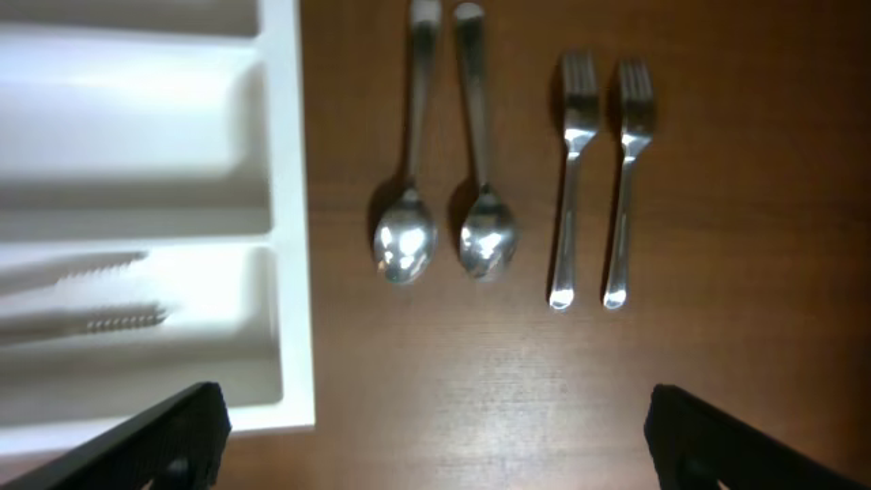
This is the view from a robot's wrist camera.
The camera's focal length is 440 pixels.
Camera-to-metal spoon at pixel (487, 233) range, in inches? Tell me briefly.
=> Roughly 12.1 in from the viewpoint.
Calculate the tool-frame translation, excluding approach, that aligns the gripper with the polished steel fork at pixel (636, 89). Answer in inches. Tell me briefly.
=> Go 5.8 in to the right and 1.6 in up.
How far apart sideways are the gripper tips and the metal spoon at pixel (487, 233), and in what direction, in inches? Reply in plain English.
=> Roughly 1.5 in to the right for the metal spoon at pixel (487, 233).
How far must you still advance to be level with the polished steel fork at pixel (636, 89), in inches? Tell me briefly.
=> 10.5 in ahead.
